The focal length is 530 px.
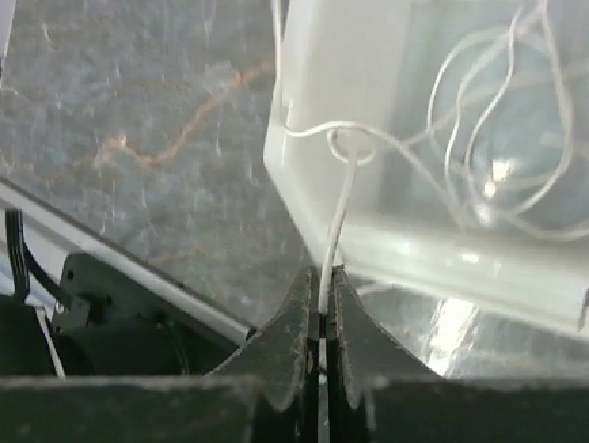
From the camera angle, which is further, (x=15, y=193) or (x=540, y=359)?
(x=15, y=193)

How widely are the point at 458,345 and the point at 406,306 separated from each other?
0.028 meters

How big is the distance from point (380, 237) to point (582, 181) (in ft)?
0.261

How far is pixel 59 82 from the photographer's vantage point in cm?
37.6

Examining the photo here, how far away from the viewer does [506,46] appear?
207 millimetres

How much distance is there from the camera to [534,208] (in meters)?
0.203

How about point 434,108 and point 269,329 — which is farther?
point 434,108

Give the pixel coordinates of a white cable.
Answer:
(341, 200)

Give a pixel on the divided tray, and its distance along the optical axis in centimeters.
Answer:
(468, 268), 17.7 centimeters

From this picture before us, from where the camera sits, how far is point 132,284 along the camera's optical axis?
0.328 meters

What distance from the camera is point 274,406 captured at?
1.59 inches

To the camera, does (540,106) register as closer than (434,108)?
Yes

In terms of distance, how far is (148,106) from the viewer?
32.7cm

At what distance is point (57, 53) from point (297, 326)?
1.141 feet

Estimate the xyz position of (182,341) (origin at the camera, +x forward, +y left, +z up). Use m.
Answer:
(0.293, 0.061, -0.065)

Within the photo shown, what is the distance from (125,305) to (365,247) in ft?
0.609

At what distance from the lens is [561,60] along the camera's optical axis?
196 mm

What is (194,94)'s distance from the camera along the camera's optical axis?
0.306 m

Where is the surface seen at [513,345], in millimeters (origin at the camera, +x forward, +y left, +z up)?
(210, -89, -51)
